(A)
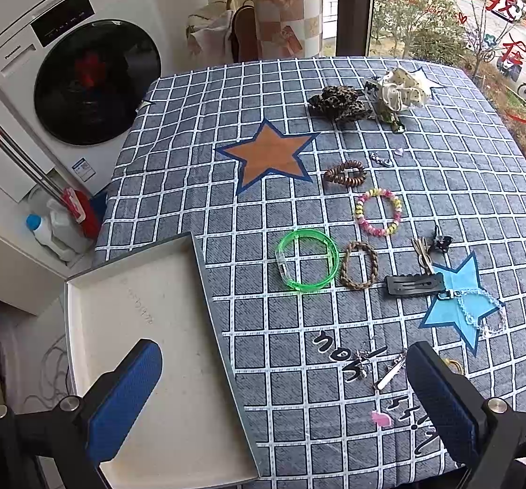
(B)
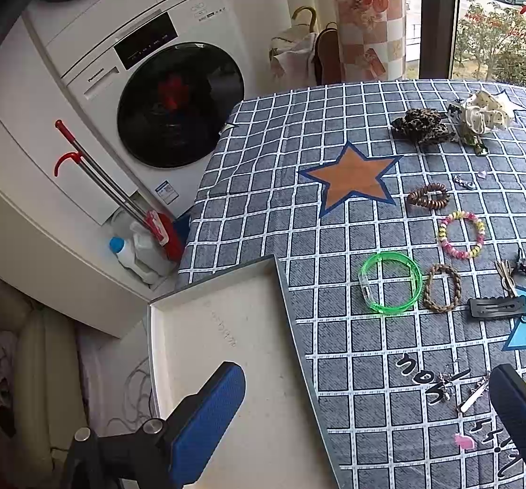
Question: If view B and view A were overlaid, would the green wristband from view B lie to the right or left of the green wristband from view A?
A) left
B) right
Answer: B

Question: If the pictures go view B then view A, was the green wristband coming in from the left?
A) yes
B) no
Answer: B

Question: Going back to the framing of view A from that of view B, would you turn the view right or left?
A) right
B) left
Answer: A

